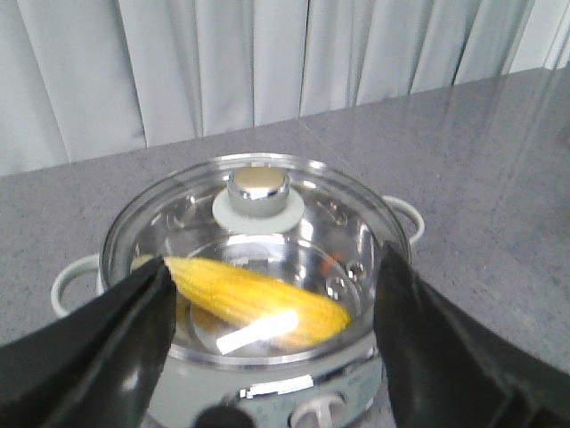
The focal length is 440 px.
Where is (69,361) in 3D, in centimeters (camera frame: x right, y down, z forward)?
(-3.3, 2.6, 6.8)

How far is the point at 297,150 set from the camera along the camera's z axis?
2.376 ft

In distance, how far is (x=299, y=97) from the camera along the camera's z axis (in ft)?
2.626

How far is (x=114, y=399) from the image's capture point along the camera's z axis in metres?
0.080

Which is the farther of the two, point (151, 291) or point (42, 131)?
point (42, 131)

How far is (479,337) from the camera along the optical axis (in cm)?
7.9

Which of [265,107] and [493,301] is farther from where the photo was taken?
[265,107]

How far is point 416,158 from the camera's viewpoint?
0.710 metres

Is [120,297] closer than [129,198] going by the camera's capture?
Yes

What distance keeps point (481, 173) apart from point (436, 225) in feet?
0.530

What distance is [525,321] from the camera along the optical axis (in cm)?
45.3

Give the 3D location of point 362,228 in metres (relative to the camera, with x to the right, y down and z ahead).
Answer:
(0.066, 0.030, 0.379)

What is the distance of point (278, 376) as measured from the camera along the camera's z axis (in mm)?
260

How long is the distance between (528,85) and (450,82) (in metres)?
0.173

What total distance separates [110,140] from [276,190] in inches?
18.35

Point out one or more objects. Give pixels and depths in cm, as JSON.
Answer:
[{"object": "yellow corn", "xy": [257, 298], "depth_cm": 35.4}]

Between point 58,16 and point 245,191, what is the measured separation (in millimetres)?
418

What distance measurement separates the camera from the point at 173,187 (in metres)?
0.396
